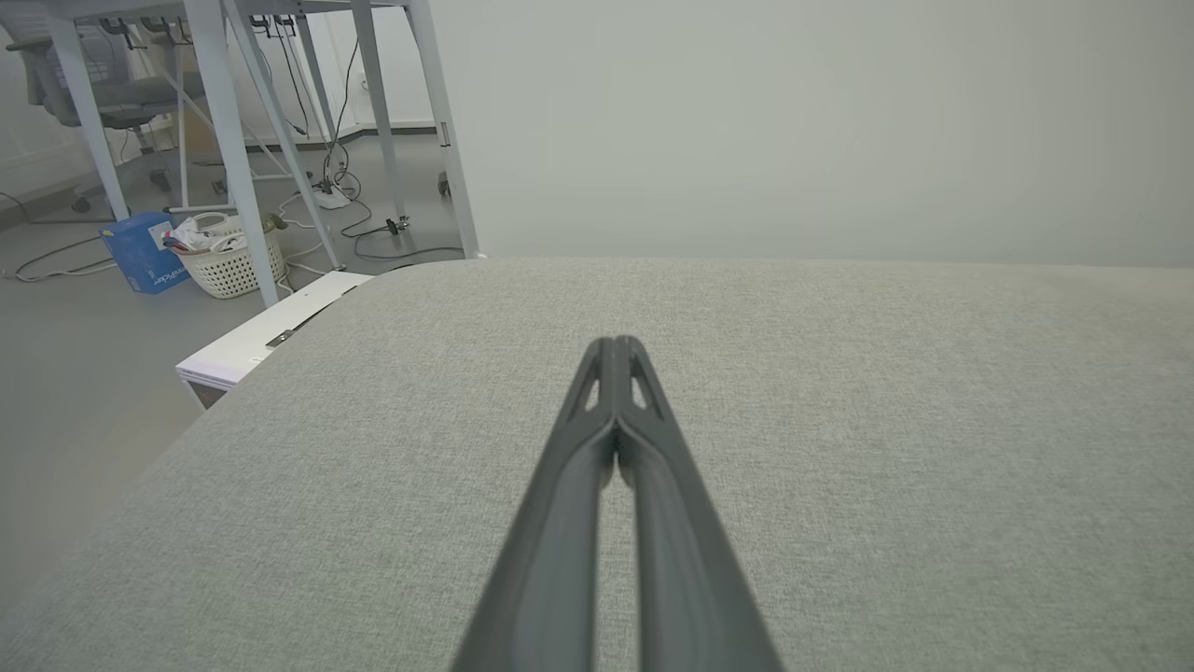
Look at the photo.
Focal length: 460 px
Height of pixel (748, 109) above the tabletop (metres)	0.08
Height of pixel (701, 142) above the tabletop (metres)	0.04
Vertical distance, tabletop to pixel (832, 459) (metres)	0.00
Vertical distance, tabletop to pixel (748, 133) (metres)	0.05
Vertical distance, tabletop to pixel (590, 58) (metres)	0.15
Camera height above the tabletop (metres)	0.21
